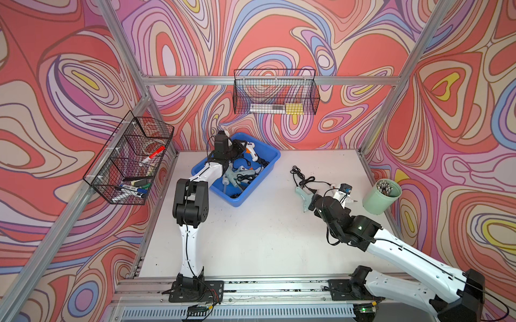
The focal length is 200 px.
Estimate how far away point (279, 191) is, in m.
1.037
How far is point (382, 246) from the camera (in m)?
0.478
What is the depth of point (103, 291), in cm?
69.7
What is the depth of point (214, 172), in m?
0.718
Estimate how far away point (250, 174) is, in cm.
105.3
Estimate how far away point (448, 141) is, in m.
0.695
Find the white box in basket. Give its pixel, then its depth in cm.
(272, 108), 84.9 cm
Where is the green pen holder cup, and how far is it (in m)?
(383, 193), 0.847 m
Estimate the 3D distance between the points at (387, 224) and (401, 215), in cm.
8.4
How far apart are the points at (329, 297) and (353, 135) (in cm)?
88.3
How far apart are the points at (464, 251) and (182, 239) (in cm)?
91.4
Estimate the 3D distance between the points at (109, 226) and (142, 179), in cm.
21.1
